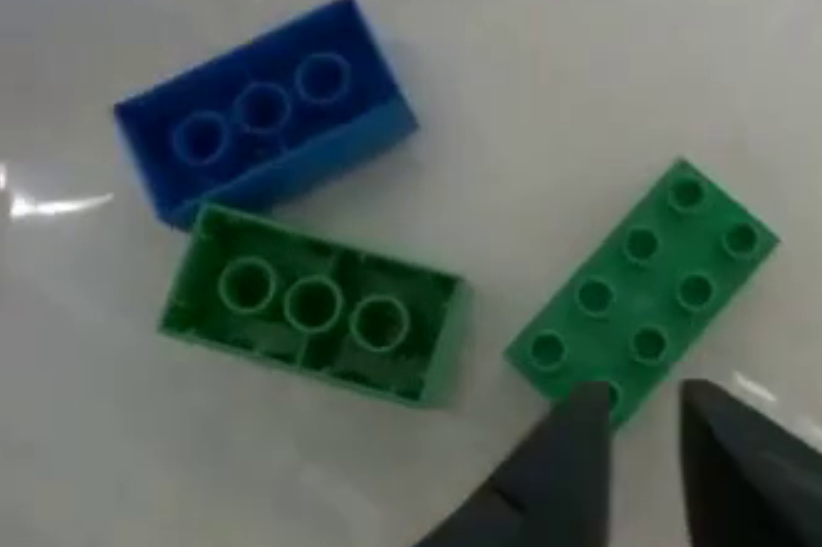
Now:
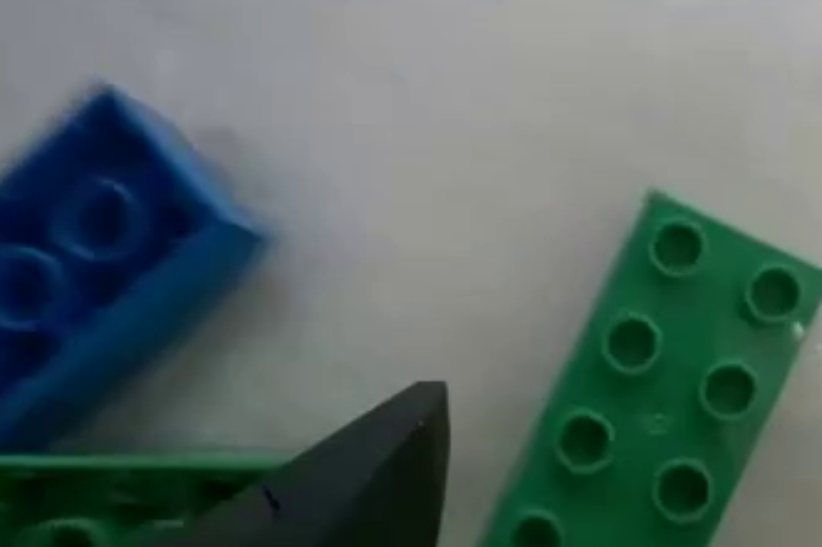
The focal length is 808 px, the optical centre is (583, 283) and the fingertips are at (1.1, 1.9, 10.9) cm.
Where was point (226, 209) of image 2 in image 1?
[404, 94]
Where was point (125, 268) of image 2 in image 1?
[330, 115]
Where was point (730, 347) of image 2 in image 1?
[703, 264]
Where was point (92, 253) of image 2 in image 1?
[313, 99]
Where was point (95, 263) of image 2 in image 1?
[312, 106]
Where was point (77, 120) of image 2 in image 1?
[326, 10]
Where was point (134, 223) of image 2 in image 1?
[344, 88]
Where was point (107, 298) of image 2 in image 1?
[315, 132]
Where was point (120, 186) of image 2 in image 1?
[342, 60]
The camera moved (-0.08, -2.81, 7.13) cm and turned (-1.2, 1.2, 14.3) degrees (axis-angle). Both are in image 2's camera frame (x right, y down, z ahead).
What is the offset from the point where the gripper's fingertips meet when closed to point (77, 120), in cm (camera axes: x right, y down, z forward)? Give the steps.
In image 1: (326, 10)
Lens distortion: small
Corrected for the turn = (326, 10) rotated by (1.2, -1.2, -14.3) degrees = (243, 64)
Shift in x = 243 - 77 = 166 px
Pixels from centre = 243 - 583 = -340 px
Depth = (focal length × move right - pixels from centre × move ahead) / shift = (808 × (-0.08) - (-340) × 7.13) / 166 = (-64.64 - (-2424.2)) / 166 = 2359.56 / 166 = 14.2 cm
Right of the camera = (x - centre x) × depth / focal length = (77 - 583) × 14.2 / 808 = -8.9 cm
Down from the camera = (y - centre y) × depth / focal length = (120 - 283) × 14.2 / 808 = -2.9 cm
Offset = (right, down, depth) - fingertips = (-8.9, -2.9, 14.2) - (1.1, 1.9, 10.9) = (-10.0, -4.8, 3.3) cm
Would closing now pinch that exact spot? no
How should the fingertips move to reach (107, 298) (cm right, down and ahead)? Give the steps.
In image 1: (315, 132)
Lens distortion: small
Corrected for the turn = (315, 132) rotated by (1.2, -1.2, -14.3) degrees = (264, 187)
Shift in x = 264 - 107 = 157 px
Pixels from centre = 264 - 583 = -319 px
Depth = (focal length × move right - pixels from centre × move ahead) / shift = (808 × (-0.08) - (-319) × 7.13) / 157 = (-64.64 - (-2274.47)) / 157 = 2209.83 / 157 = 14.1 cm
Right of the camera = (x - centre x) × depth / focal length = (107 - 583) × 14.1 / 808 = -8.3 cm
Down from the camera = (y - centre y) × depth / focal length = (298 - 283) × 14.1 / 808 = 0.3 cm
Offset = (right, down, depth) - fingertips = (-8.3, 0.3, 14.1) - (1.1, 1.9, 10.9) = (-9.4, -1.6, 3.2) cm
Would closing now pinch that exact spot? no
